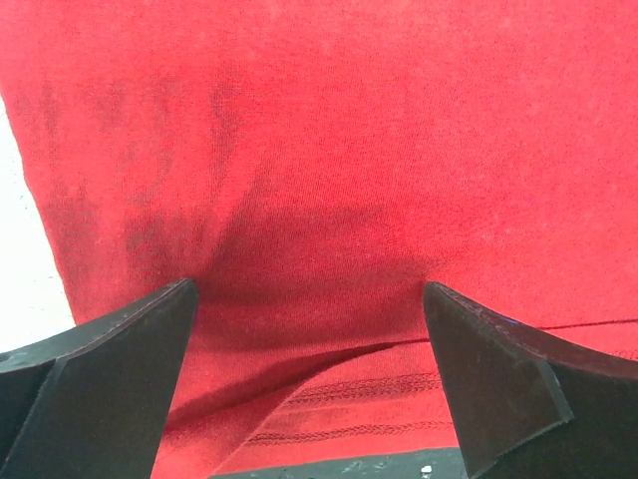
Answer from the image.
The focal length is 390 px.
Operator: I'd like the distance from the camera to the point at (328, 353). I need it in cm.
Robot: around 16.3 cm
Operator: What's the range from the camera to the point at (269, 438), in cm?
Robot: around 17.7 cm
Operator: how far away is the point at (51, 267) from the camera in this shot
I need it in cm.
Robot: around 14.5 cm
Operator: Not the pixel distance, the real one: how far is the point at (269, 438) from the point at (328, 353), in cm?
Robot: around 5.2 cm
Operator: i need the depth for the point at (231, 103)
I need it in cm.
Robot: around 12.7 cm
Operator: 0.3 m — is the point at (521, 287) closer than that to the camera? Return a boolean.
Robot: true
